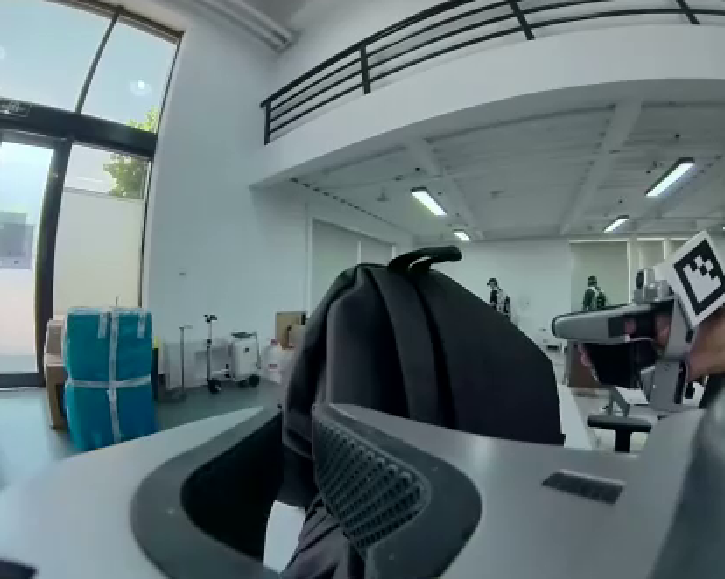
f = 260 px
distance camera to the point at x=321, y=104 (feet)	8
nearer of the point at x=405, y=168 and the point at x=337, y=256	point at x=405, y=168
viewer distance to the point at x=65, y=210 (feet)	4
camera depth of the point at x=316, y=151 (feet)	8
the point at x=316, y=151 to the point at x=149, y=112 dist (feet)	6
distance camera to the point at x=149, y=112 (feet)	6
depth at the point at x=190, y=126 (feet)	7
